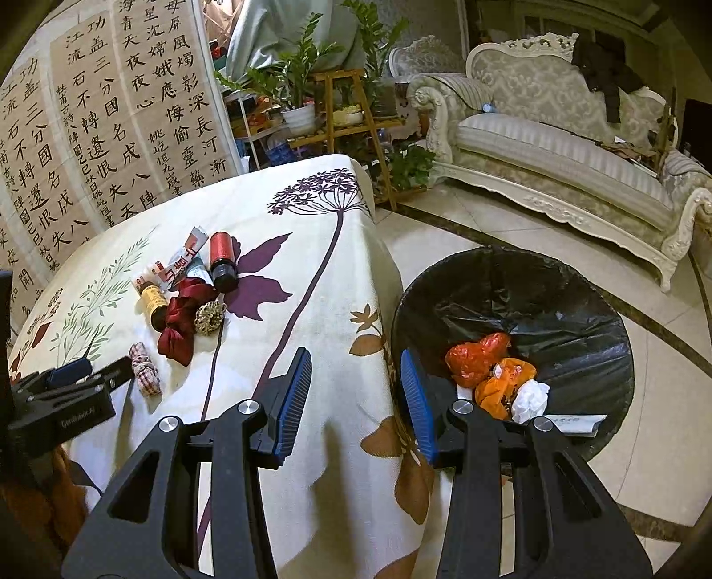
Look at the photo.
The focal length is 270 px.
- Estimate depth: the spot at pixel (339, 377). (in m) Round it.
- ~0.14 m
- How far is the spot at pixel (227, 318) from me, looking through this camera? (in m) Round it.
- ~0.19 m
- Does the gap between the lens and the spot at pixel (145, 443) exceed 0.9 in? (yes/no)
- Yes
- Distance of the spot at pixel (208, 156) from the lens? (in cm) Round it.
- ~89 cm
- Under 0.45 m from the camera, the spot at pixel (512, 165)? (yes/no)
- No
